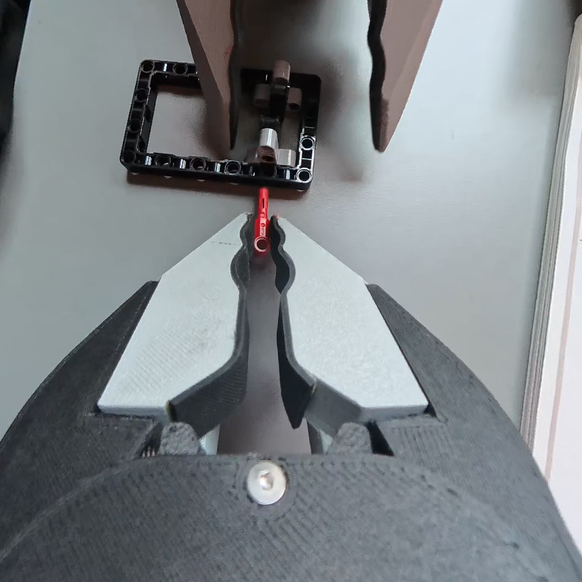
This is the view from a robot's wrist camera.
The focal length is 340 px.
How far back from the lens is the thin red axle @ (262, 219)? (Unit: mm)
141 millimeters
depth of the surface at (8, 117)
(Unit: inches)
5.7 inches
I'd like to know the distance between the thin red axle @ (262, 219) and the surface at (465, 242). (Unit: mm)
93 millimeters
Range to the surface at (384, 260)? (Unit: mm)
155 millimeters
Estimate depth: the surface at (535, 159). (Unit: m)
0.163 meters
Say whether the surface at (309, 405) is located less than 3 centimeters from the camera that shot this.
no
